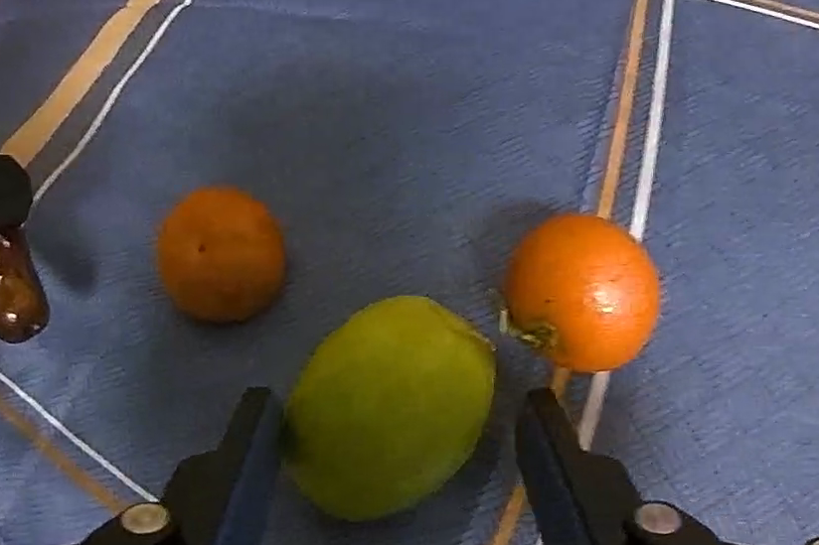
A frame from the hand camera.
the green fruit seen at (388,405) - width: 37 millimeters
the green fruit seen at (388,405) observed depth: 107 millimeters
